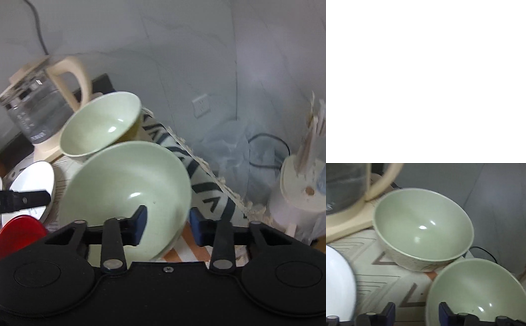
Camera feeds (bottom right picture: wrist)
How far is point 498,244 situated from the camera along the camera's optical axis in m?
0.910

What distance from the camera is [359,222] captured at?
29.0 centimetres

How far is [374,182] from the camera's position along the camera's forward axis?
1.157 feet

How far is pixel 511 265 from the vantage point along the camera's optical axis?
88.7 centimetres

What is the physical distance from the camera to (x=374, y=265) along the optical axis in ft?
0.887

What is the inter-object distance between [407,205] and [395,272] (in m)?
0.116

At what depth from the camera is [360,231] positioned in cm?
30.6

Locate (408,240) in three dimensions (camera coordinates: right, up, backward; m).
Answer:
(-0.031, 0.006, -0.314)

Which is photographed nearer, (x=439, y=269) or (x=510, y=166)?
(x=439, y=269)

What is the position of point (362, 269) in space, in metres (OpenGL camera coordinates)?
(-0.098, -0.037, -0.261)

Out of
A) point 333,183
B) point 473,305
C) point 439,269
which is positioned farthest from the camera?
point 439,269

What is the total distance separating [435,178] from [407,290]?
0.534 meters

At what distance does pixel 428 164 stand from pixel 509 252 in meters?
0.608

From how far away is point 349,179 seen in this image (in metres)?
0.233

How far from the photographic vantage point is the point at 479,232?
0.985 m

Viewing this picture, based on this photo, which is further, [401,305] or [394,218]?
[394,218]

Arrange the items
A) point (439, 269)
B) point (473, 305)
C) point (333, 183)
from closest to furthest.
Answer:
point (333, 183) → point (473, 305) → point (439, 269)

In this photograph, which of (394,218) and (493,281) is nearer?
(493,281)

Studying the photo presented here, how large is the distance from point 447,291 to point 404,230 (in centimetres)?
14.3

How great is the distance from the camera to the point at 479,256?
0.996 m

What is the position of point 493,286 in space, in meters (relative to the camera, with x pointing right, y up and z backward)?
(0.099, -0.058, -0.241)

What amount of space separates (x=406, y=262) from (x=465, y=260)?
0.253 feet

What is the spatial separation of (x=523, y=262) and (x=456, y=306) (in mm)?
750
